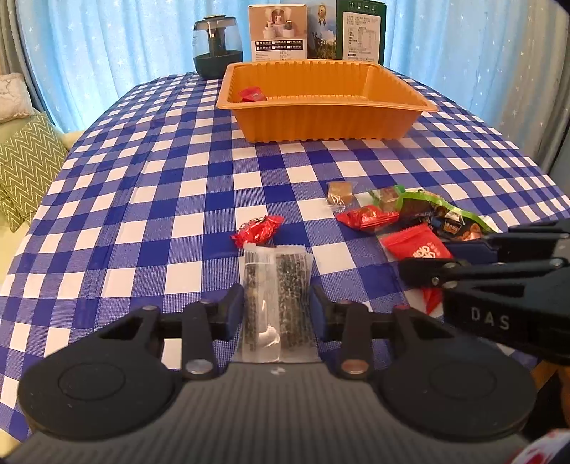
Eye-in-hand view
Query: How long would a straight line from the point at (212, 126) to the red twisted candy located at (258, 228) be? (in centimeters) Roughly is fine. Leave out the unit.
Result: 24
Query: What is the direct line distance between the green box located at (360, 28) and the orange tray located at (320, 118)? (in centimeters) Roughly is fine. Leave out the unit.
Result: 36
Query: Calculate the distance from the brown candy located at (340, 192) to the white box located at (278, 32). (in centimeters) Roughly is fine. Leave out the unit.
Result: 50
